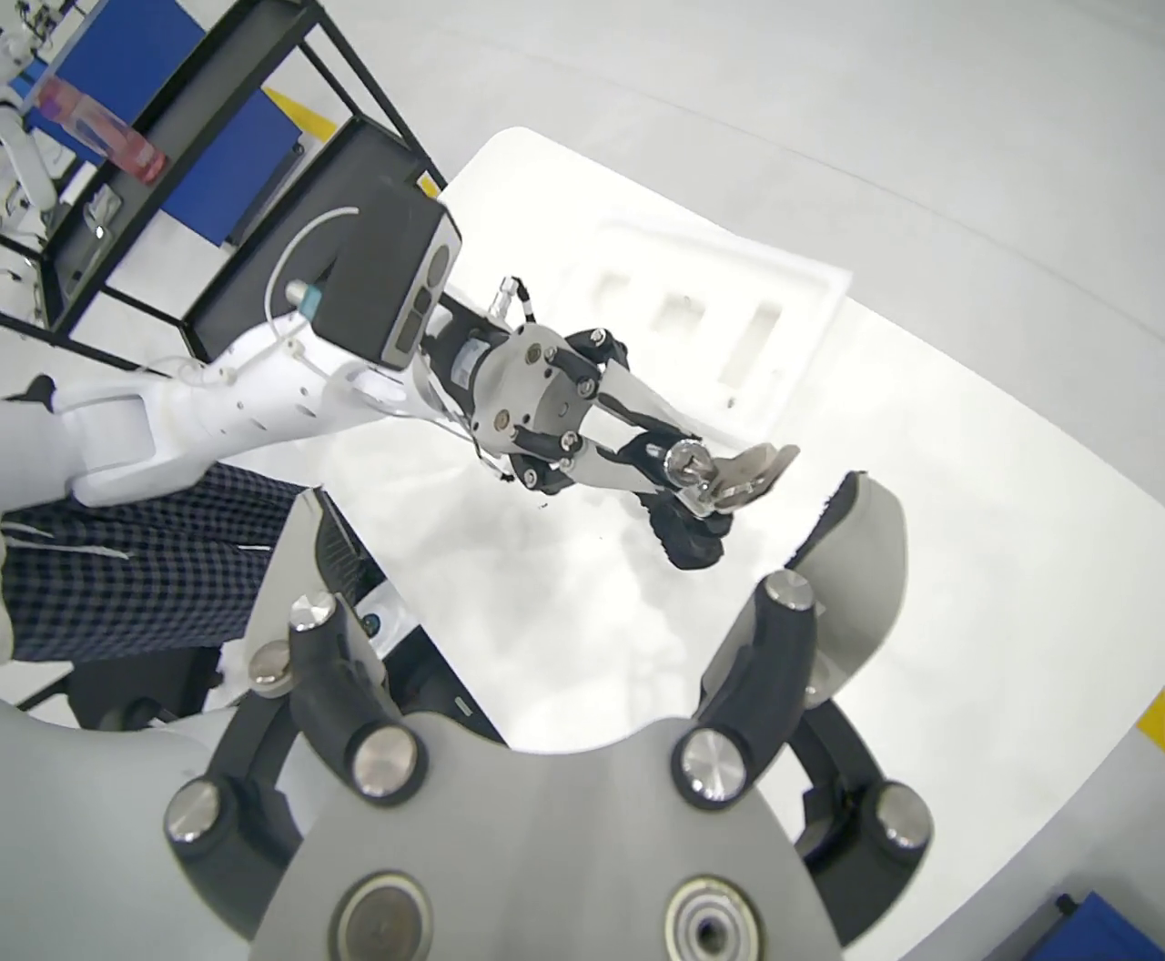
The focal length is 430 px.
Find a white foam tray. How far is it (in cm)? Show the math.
Location: (722, 321)
Endpoints: (580, 252), (806, 368)
Apparent size = sqrt((806 - 580)**2 + (368 - 252)**2) = 254 px
Actual size ~ 29.5 cm
Depth = focal length * actual size / apparent size = 430 * 29.5 / 254 = 49.9 cm
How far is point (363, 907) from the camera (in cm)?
4.4
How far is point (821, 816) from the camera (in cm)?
7.2
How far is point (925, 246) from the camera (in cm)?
105.7
